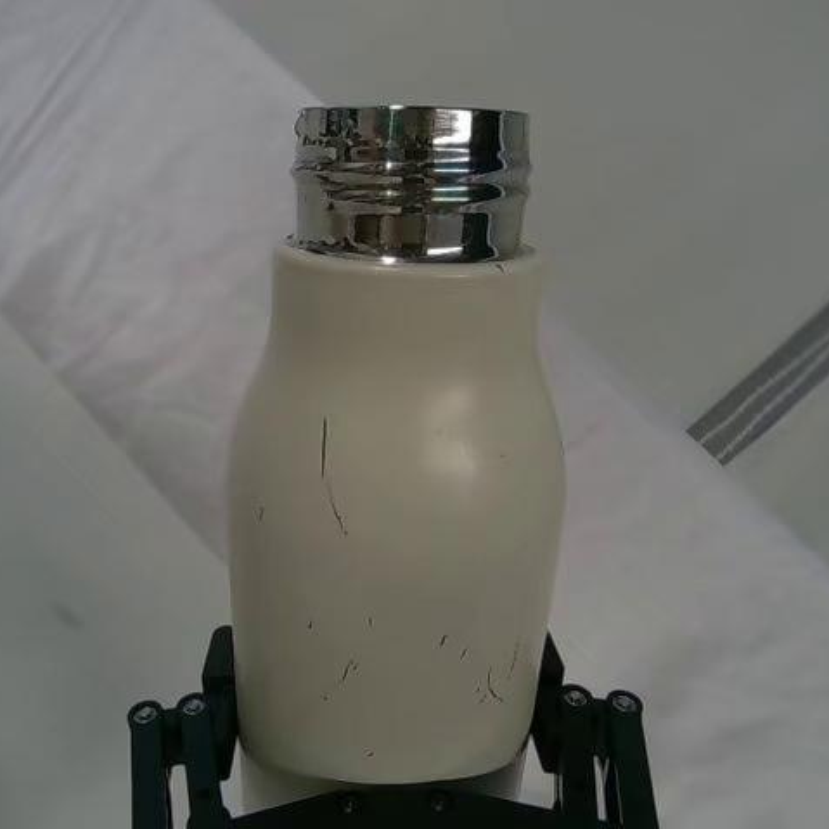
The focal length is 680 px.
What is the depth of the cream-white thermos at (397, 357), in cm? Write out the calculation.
True span ≈ 11.9 cm
Opposite edges: (397, 106), (397, 783)
Span in the image = 783 − 106 = 677 px
Distance = focal length × true span ÷ span in the image = 680 × 11.9 ÷ 677 = 12.0 cm
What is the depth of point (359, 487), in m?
0.109
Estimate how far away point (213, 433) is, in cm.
59.3
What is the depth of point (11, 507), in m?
0.406
